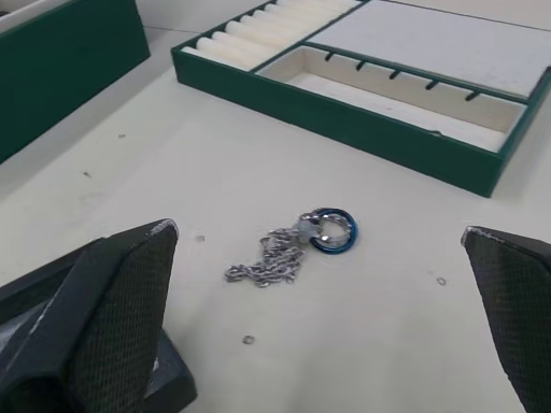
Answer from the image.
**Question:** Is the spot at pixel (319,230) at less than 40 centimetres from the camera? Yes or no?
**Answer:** Yes.

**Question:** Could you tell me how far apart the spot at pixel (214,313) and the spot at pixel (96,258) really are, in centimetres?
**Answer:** 8.8

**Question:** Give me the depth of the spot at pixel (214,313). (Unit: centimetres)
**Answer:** 15.6

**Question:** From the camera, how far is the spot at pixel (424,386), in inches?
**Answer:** 5.1

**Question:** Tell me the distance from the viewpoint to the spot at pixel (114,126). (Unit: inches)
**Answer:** 10.1

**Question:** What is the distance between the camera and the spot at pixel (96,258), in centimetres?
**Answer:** 7.4

